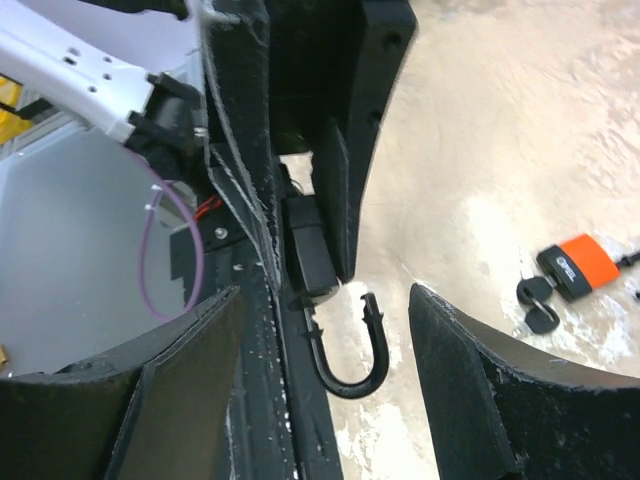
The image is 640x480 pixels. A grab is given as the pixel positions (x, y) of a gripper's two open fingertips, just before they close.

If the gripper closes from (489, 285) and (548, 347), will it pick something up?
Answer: No

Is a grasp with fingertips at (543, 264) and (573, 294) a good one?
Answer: No

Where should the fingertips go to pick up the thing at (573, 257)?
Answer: [[523, 253], [591, 312]]

